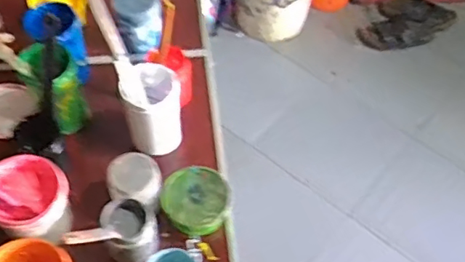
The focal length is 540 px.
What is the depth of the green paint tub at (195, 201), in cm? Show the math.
Endpoints: (159, 199), (231, 199)
True size ~ 12.6 cm
Size in pixels = 231 - 159 = 72 px
Depth = focal length * true size / size in pixels = 540 * 12.6 / 72 = 94.5 cm
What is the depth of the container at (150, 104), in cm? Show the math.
Endpoints: (148, 62), (152, 155)
True size ~ 16.8 cm
Size in pixels = sqrt((152 - 148)**2 + (155 - 62)**2) = 93 px
Depth = focal length * true size / size in pixels = 540 * 16.8 / 93 = 97.5 cm
